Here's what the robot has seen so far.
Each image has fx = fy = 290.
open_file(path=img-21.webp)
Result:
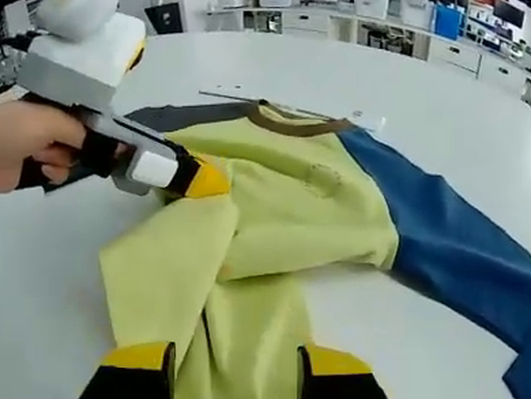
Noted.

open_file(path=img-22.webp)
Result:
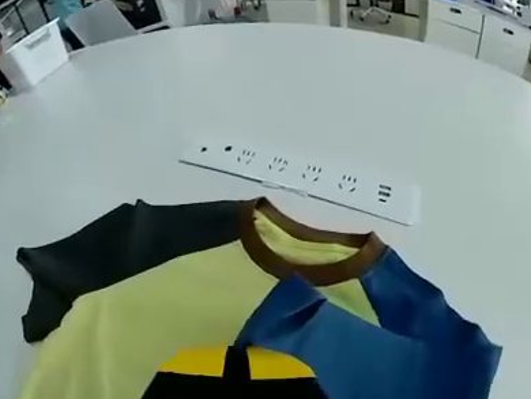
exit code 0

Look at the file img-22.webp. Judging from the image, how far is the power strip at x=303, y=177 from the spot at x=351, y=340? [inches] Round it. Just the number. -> 8
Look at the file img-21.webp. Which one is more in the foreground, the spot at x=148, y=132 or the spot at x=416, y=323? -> spot at x=416, y=323
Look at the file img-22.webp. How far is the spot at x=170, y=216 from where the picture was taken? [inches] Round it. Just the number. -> 12
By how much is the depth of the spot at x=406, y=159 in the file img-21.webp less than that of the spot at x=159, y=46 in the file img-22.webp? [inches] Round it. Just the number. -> 18
